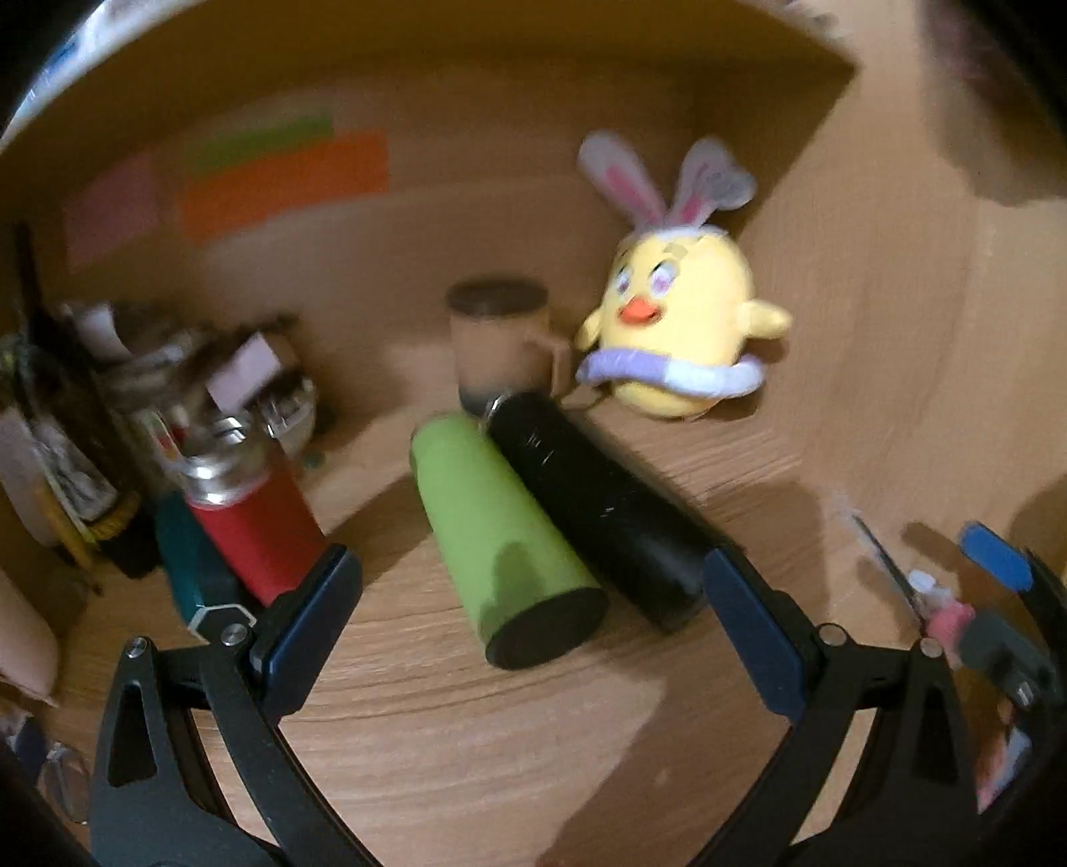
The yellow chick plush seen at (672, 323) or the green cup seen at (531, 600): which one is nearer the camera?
green cup
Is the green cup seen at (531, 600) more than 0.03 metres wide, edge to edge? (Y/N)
Y
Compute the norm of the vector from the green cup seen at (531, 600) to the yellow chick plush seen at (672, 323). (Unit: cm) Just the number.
24.2
